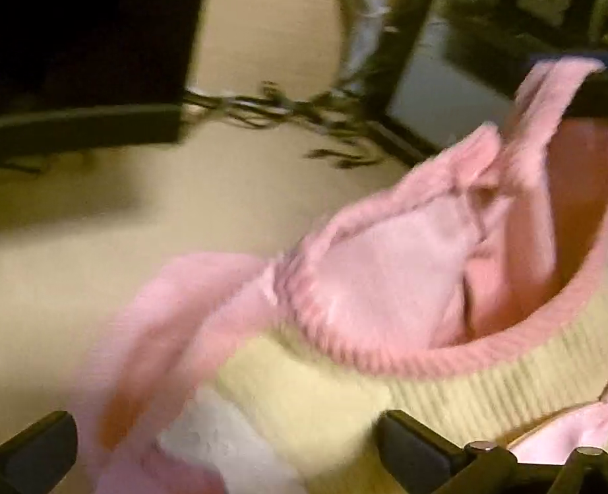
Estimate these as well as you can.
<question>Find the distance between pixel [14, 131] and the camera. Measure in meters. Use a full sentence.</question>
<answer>In camera coordinates, pixel [14, 131] has a depth of 0.152 meters.</answer>
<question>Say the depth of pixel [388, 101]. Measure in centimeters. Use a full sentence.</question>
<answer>The range from the camera to pixel [388, 101] is 54.4 centimeters.</answer>
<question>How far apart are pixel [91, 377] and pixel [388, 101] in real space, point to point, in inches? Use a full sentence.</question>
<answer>Pixel [388, 101] lies at a distance from pixel [91, 377] of about 17.9 inches.</answer>
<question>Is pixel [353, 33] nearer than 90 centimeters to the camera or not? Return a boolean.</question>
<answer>True</answer>
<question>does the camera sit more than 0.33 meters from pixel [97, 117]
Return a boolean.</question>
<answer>False</answer>
